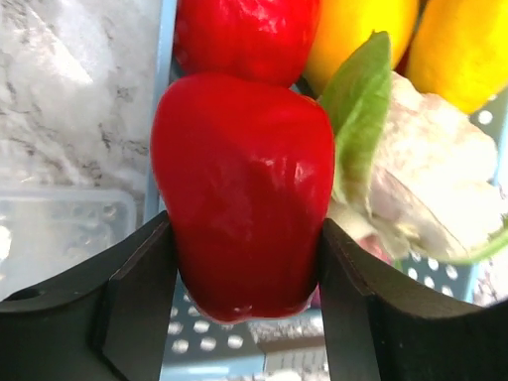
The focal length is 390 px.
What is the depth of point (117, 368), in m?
0.09
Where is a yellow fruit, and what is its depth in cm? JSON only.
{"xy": [494, 14], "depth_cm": 17.7}
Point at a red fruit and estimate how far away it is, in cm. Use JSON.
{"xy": [243, 151], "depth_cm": 11.5}
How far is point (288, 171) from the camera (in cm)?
11.6
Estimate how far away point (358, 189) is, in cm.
17.0
